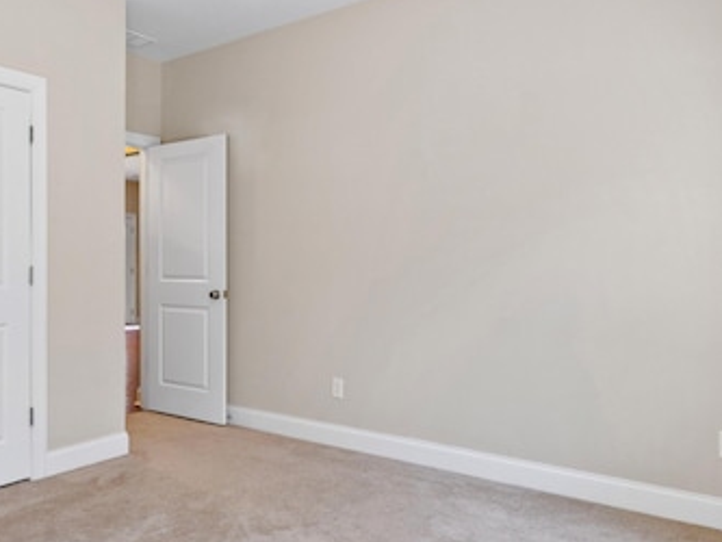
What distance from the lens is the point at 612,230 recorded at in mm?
3375

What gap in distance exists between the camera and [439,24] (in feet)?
12.6

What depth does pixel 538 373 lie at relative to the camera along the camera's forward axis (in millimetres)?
3547

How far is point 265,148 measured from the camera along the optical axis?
176 inches

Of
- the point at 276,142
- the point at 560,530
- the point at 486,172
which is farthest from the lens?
the point at 276,142

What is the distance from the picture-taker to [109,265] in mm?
3632

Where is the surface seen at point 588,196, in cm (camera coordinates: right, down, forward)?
(105, -36, 343)

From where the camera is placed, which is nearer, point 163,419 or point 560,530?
point 560,530

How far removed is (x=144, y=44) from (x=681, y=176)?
3.44m

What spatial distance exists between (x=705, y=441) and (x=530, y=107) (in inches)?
67.7

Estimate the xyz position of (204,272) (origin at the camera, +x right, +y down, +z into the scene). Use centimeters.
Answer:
(-113, 1, 462)

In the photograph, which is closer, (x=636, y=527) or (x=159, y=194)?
(x=636, y=527)

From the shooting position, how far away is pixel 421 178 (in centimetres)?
389

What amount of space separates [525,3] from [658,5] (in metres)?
0.60

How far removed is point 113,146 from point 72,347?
121 centimetres

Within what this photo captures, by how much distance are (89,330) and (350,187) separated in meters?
1.79

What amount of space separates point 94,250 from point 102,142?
2.11 ft

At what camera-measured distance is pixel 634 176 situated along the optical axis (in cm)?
333

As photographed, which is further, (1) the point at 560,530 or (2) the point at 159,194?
(2) the point at 159,194

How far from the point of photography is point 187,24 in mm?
4229

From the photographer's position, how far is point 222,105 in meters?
4.67

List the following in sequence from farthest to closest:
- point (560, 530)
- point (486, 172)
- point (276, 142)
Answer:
point (276, 142) → point (486, 172) → point (560, 530)

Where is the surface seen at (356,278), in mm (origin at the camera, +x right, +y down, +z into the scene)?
(-53, 45, 4122)
